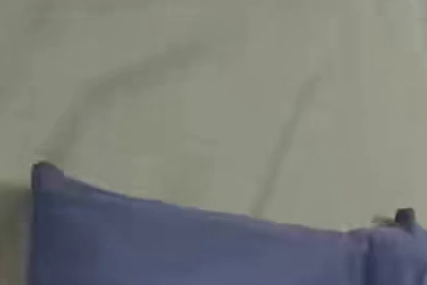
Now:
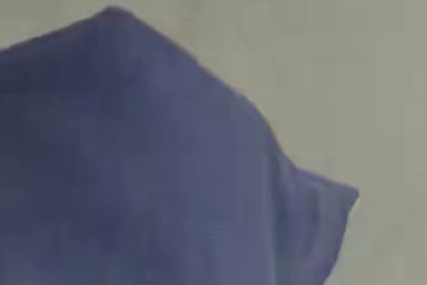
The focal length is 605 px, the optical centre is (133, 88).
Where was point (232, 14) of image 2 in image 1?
out of view
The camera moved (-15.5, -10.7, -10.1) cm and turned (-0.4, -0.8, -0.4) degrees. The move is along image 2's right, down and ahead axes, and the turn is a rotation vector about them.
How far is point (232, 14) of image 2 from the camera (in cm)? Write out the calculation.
Match in image 1: out of view, so can't triangulate
Depth ~ 32.6 cm
